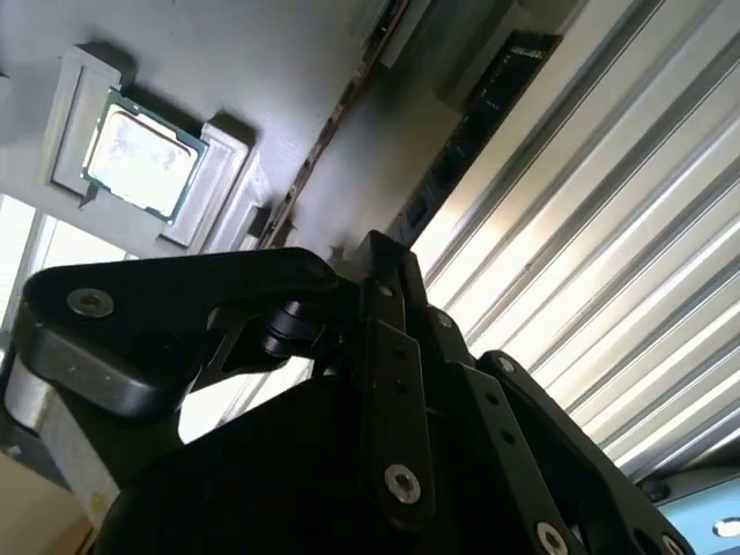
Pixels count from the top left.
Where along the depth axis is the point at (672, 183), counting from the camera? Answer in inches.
7.6
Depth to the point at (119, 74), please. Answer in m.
0.153
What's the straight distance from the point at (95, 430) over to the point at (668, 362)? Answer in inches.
10.5
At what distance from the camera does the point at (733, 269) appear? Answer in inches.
8.4
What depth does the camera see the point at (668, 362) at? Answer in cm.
24.2
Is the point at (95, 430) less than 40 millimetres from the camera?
Nope.
